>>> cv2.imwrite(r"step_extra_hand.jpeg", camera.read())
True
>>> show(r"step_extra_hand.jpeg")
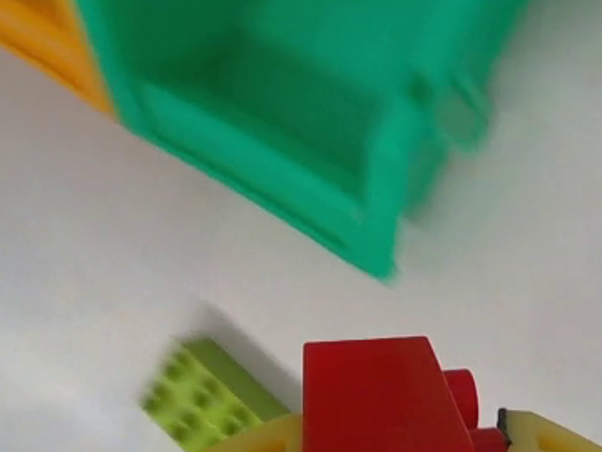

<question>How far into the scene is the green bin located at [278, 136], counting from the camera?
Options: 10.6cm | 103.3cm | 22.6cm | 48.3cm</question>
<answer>22.6cm</answer>
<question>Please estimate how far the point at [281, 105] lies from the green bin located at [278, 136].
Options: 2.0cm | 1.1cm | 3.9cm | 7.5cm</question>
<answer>3.9cm</answer>
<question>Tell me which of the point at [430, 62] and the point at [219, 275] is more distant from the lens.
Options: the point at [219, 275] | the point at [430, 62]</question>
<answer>the point at [219, 275]</answer>
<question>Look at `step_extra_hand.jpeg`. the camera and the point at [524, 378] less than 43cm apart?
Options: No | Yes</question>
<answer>Yes</answer>
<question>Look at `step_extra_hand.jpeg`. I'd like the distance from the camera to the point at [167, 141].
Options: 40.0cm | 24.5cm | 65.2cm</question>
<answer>24.5cm</answer>
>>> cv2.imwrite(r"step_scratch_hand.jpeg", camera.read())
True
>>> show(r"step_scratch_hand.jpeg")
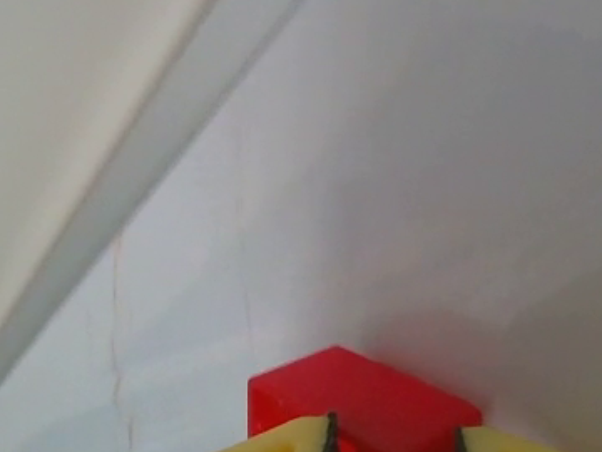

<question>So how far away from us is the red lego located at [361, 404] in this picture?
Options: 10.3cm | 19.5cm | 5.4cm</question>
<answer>10.3cm</answer>
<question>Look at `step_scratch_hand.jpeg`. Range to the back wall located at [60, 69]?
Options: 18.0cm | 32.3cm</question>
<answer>18.0cm</answer>
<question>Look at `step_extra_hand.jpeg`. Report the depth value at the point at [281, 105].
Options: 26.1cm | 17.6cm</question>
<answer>26.1cm</answer>
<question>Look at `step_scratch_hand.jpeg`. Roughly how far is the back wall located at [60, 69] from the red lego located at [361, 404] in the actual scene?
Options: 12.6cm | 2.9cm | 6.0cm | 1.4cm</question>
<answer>12.6cm</answer>
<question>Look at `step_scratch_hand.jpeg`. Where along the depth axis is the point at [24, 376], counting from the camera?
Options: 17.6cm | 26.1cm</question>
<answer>26.1cm</answer>
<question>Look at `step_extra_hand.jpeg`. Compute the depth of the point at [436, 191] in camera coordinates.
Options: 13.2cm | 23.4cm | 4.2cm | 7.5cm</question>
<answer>23.4cm</answer>
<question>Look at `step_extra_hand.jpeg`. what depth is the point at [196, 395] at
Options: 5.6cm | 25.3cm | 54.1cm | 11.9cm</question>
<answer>25.3cm</answer>
